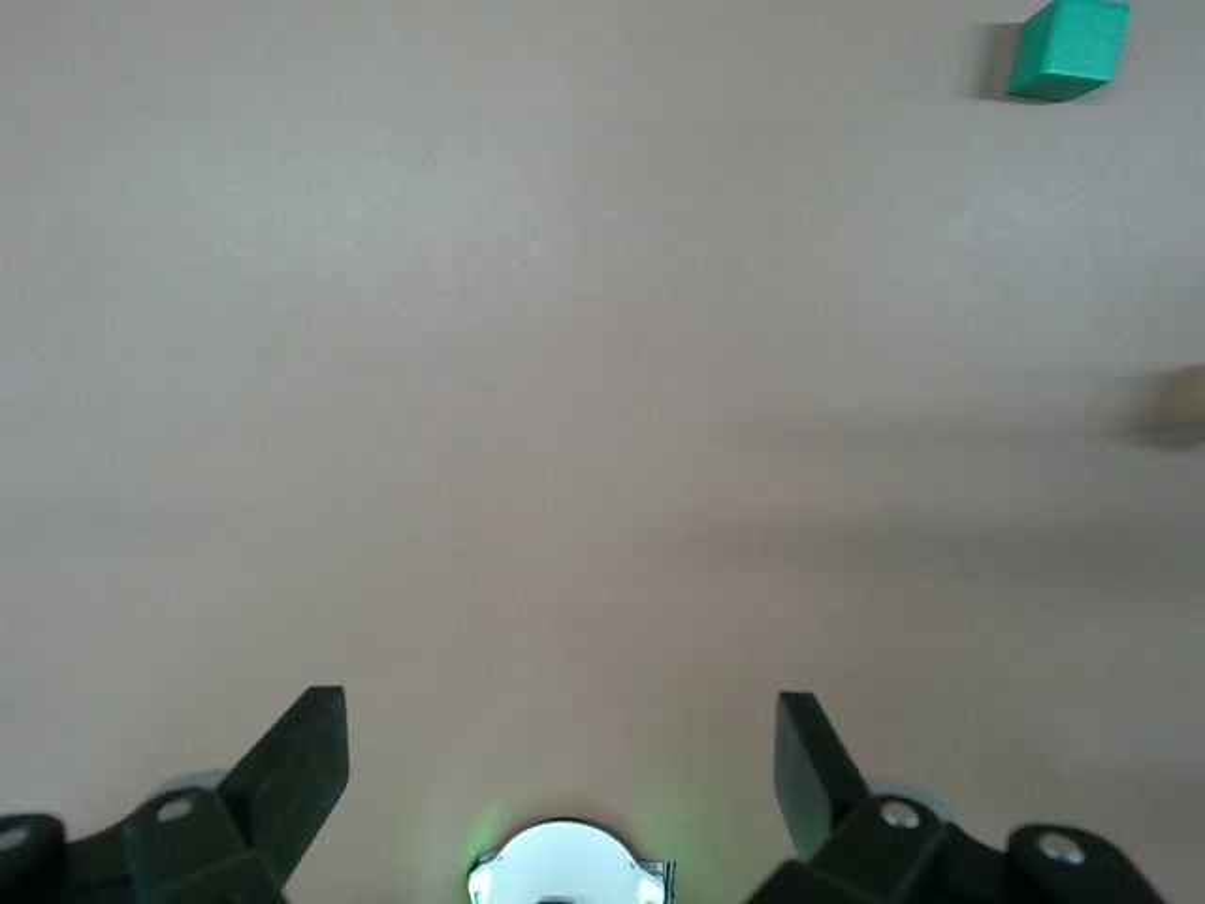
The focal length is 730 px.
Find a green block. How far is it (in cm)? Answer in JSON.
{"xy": [1068, 48], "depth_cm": 49.3}
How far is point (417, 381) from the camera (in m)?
0.61
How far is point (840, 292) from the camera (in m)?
0.58
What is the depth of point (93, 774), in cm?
70.6
